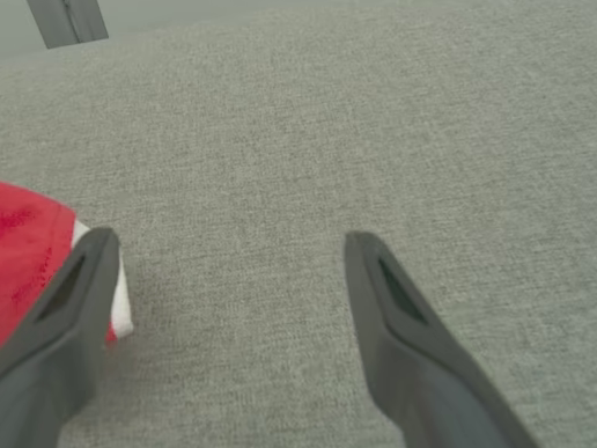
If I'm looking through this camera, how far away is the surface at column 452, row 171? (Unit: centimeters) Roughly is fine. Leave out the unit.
21
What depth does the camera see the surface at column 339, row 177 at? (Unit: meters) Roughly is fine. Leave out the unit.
0.21
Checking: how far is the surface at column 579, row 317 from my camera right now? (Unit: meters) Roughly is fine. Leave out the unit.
0.17
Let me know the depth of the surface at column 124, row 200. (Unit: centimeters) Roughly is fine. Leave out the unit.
21
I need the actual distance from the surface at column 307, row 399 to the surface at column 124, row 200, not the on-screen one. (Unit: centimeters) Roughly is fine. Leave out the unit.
11
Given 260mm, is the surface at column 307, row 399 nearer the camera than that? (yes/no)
yes
